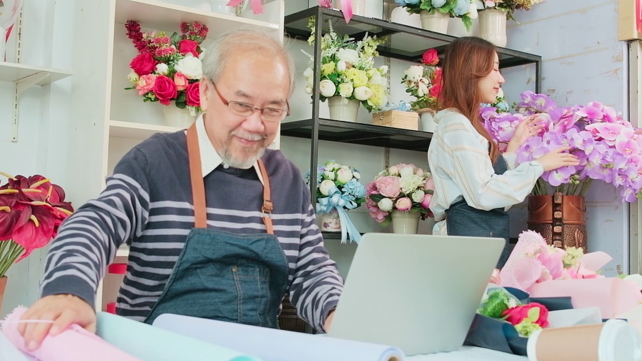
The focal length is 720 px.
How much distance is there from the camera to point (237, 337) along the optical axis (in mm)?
984

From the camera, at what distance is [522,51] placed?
3.83 m

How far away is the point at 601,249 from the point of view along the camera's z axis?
11.2 ft

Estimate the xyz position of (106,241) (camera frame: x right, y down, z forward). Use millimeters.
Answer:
(-359, 102, 1209)

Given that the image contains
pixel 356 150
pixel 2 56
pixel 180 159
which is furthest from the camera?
pixel 356 150

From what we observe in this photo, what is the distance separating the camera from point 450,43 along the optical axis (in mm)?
3087

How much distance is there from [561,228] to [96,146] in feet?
6.54

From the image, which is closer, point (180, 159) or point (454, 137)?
point (180, 159)

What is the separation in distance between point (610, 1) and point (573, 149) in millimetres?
967

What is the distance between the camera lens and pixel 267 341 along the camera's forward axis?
0.95 m

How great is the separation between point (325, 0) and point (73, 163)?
114 centimetres

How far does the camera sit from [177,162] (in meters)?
1.45

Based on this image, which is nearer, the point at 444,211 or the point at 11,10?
the point at 11,10

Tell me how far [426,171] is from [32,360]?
2724 millimetres

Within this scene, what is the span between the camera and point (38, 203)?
2.17 meters

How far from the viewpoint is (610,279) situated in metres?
1.34

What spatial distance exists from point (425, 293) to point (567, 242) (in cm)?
228

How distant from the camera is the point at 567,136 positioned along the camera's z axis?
2912mm

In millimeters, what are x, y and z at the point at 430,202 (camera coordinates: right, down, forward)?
(458, 90, 3020)

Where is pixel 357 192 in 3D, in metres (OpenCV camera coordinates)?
(0.15, 0.05, 3.09)

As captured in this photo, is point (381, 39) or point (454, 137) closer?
point (454, 137)

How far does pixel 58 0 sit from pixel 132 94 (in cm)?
43

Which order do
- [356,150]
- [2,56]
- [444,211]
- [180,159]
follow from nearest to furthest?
1. [180,159]
2. [2,56]
3. [444,211]
4. [356,150]
